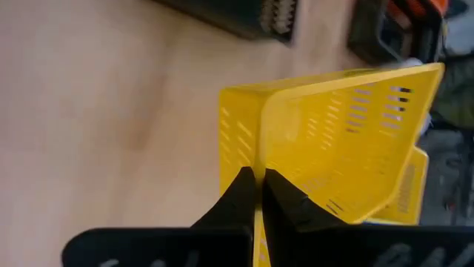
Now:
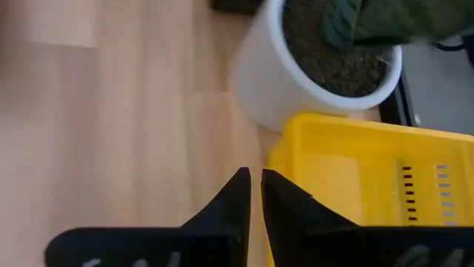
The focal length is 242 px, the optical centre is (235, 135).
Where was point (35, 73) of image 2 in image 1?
[269, 48]
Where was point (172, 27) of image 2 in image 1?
[327, 47]
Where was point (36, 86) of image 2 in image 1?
[268, 56]
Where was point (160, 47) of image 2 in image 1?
[320, 57]
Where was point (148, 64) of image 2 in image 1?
[313, 65]
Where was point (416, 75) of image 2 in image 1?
hidden
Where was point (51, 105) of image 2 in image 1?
[272, 70]
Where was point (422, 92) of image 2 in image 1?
hidden
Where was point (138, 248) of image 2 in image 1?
on the gripper
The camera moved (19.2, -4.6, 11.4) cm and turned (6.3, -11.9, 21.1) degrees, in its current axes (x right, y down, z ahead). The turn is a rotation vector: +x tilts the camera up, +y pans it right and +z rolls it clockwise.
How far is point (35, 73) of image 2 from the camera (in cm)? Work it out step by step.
Same point in image 1: (269, 48)
Lens distortion: small
With the camera's turn undone = (269, 48) rotated by (-6.3, 11.9, -21.1) degrees = (290, 58)
Parallax in x = 290 - 35 = 255 px
Pixels from centre = 290 - 235 = 55 px
Depth = (focal length * move right - pixels from centre * move ahead) / parallax = (242 * 19.2 - 55 * 11.4) / 255 = (4646.4 - 627) / 255 = 4019.4 / 255 = 15.8 cm
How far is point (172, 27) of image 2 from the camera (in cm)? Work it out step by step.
Same point in image 1: (327, 47)
Lens distortion: small
With the camera's turn undone = (327, 47) rotated by (-6.3, 11.9, -21.1) degrees = (347, 32)
Parallax in x = 347 - 172 = 175 px
Pixels from centre = 347 - 235 = 112 px
Depth = (focal length * move right - pixels from centre * move ahead) / parallax = (242 * 19.2 - 112 * 11.4) / 175 = (4646.4 - 1276.8) / 175 = 3369.6 / 175 = 19.3 cm
